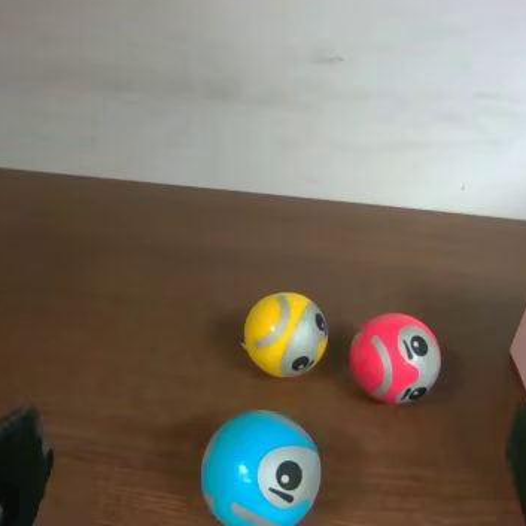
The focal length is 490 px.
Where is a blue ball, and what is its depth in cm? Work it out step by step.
Location: (260, 459)
Endpoints: (203, 467), (319, 467)
Size in the image = 319 − 203 = 116 px
Actual size ≈ 5.5 cm
Depth = focal length × actual size / size in the image = 490 × 5.5 / 116 = 23.2 cm
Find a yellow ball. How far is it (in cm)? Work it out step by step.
Location: (286, 325)
Endpoints: (286, 292), (286, 376)
Size in the image = 376 − 292 = 84 px
Actual size ≈ 5.7 cm
Depth = focal length × actual size / size in the image = 490 × 5.7 / 84 = 33.2 cm
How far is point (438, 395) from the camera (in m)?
0.342
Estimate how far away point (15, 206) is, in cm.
58.0
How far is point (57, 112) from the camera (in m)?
0.641
